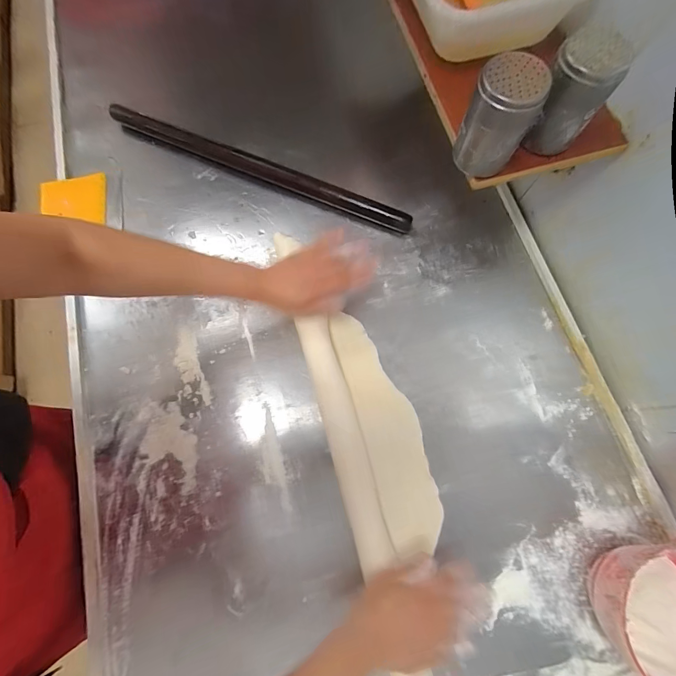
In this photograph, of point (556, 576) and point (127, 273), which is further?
point (556, 576)

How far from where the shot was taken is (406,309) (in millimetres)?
560

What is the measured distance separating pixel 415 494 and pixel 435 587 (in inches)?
4.27

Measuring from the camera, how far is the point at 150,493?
472mm

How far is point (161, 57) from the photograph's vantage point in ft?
2.669

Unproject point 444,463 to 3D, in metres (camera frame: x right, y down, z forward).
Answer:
(0.156, 0.183, 0.492)

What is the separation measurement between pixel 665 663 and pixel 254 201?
85.9 cm

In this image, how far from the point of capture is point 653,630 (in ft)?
1.373

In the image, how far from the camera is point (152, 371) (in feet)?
1.692

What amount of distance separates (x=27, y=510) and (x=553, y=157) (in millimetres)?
730

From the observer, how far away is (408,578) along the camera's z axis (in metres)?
0.385

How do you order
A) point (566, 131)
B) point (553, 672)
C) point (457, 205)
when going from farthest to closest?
point (457, 205) > point (553, 672) > point (566, 131)

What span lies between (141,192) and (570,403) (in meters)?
0.803

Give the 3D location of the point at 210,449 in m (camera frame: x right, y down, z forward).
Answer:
(-0.187, 0.163, 0.493)

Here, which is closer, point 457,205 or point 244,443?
point 244,443

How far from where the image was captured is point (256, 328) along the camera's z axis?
548 millimetres

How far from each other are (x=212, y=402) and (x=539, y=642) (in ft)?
1.779

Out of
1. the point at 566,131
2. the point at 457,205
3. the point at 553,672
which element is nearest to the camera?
the point at 566,131

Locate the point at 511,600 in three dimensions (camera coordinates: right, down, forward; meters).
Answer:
(0.230, 0.349, 0.447)

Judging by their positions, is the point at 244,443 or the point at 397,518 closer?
the point at 397,518

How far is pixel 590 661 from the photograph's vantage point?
430mm

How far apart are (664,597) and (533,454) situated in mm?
214

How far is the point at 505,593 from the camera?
0.449m
